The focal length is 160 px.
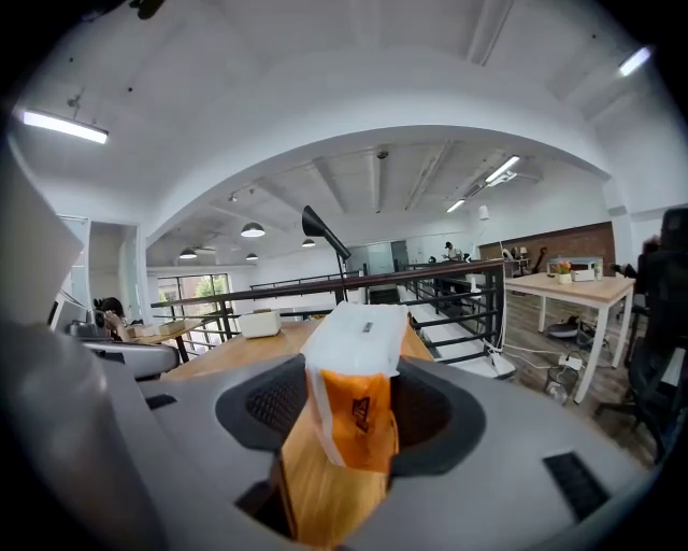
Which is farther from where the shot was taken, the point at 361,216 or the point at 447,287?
the point at 361,216

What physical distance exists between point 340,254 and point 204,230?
708.7 cm

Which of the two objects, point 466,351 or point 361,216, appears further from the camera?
point 361,216

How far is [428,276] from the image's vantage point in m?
1.115

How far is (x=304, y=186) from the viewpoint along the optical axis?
173.37 inches

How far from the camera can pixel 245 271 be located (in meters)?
6.802

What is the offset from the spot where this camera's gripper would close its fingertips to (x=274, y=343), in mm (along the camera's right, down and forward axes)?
(-352, 279, 627)

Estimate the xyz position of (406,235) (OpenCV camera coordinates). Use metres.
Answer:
(2.383, -1.661, 6.203)

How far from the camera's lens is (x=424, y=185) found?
423.6 centimetres

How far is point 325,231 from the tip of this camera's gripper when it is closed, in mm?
727

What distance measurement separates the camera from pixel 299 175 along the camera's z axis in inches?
150.76

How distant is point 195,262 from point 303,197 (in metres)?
4.501

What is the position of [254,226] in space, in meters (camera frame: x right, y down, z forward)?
(-2.018, -1.088, 3.177)

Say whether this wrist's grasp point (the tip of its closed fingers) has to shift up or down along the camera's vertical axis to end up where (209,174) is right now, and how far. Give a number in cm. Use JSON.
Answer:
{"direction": "up", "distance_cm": 123.9}

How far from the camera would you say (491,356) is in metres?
1.079

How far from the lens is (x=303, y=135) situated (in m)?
1.157

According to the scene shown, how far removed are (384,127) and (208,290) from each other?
26.804 feet

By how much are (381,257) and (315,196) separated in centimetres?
366.9

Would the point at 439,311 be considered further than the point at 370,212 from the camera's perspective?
No

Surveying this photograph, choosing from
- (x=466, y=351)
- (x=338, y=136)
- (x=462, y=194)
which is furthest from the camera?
(x=462, y=194)

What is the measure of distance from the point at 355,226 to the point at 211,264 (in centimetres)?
578.3

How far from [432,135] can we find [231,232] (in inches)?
293.85

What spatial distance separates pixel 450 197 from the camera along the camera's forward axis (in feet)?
16.522

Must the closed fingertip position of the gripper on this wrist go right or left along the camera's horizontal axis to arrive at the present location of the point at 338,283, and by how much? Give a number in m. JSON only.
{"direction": "left", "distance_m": 0.061}

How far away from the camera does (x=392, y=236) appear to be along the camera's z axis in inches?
250.15

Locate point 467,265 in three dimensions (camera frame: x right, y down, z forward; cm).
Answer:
(90.6, -8.6, 107.2)

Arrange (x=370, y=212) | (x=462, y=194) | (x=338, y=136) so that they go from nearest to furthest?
1. (x=338, y=136)
2. (x=462, y=194)
3. (x=370, y=212)
